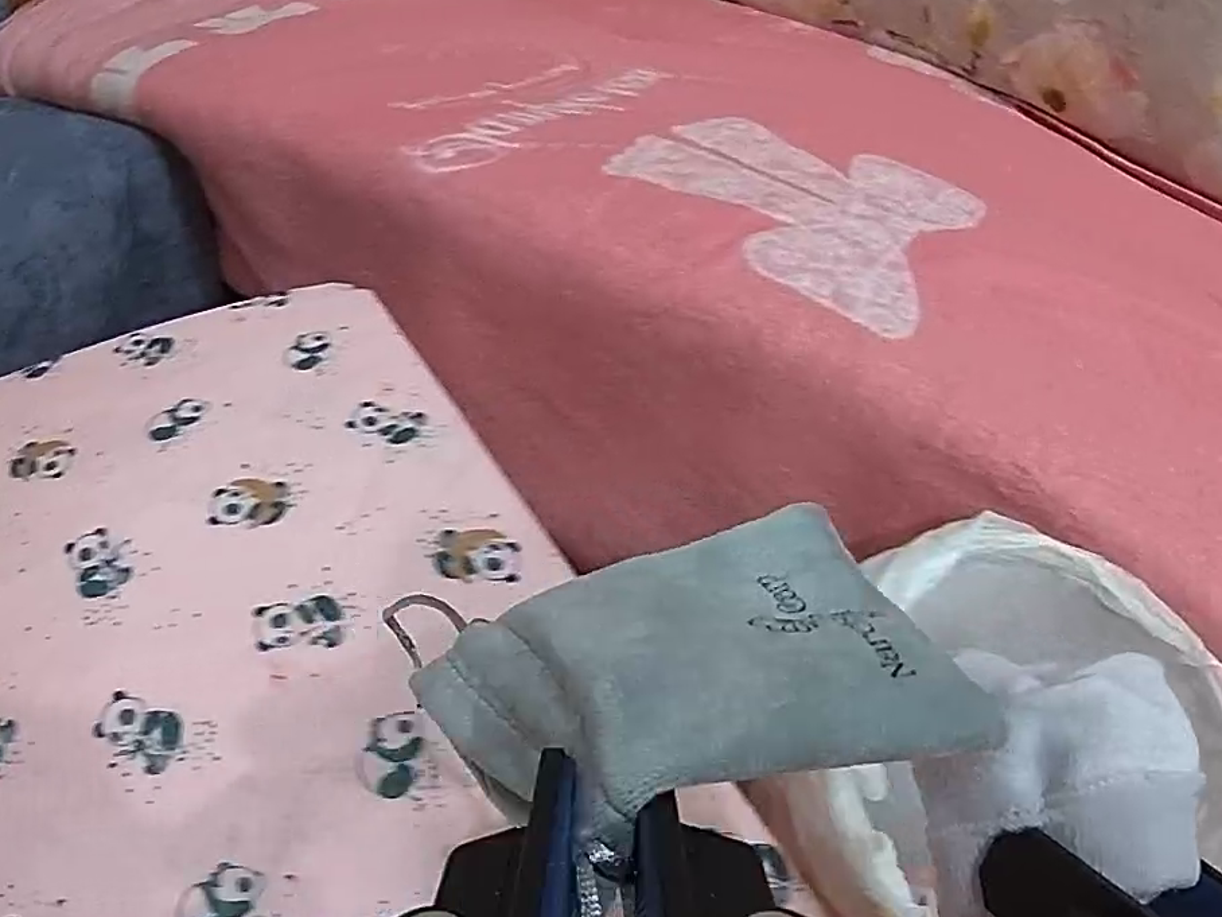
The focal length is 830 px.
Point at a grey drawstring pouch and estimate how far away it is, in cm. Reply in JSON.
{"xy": [738, 656], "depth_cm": 12.3}
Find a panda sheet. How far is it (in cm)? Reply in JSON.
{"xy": [12, 717], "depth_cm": 24.0}
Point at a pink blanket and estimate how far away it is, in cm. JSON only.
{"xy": [708, 261], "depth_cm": 41.1}
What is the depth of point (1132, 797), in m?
0.109
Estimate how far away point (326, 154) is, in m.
0.469
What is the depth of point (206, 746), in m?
0.253
